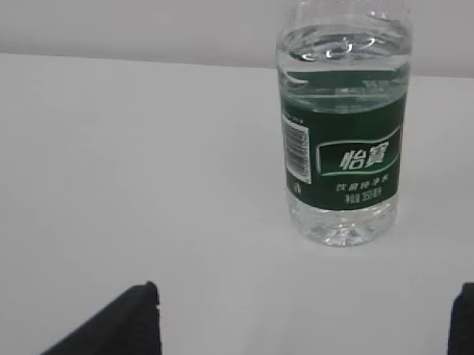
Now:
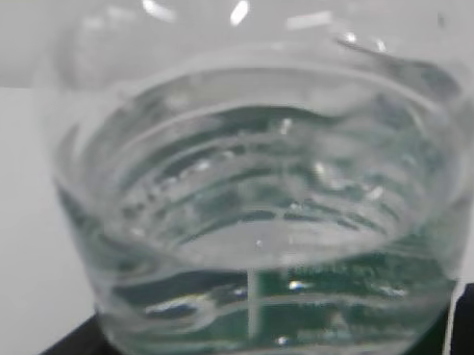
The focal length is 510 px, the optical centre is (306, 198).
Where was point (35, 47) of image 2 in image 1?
[174, 35]
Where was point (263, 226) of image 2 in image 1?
hidden
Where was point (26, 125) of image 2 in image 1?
[174, 82]
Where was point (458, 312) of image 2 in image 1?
on the gripper
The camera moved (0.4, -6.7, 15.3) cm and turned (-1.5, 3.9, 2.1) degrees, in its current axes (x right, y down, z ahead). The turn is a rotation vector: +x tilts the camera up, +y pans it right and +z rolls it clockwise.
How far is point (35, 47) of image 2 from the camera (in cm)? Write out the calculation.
Match in image 1: (174, 35)
Lens distortion: small
Without the rotation = (174, 35) rotated by (1.5, -3.9, -2.1) degrees = (129, 22)
Shift in x = 129 - 35 = 94 px
Pixels from centre = 129 - 306 = -177 px
Depth = (focal length × move right - pixels from centre × move ahead) / shift = (510 × 0.4 - (-177) × 15.3) / 94 = (204 - (-2708.1)) / 94 = 2912.1 / 94 = 31.0 cm
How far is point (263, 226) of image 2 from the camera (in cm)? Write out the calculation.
Match in image 1: hidden, so can't triangulate
Depth by eye ≈ 21.6 cm
